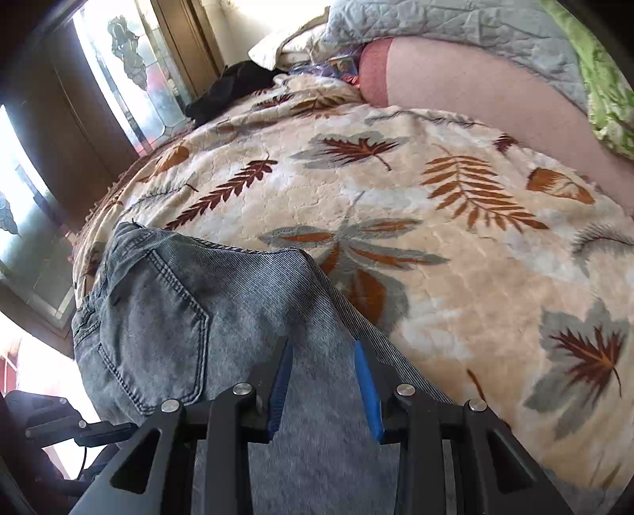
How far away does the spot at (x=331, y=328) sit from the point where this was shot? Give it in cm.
15 cm
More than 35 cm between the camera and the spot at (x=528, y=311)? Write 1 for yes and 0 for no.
0
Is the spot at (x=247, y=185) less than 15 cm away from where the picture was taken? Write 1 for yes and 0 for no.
0
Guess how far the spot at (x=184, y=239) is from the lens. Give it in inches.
8 in
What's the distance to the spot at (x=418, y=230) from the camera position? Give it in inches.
8 in
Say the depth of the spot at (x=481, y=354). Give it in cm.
14 cm
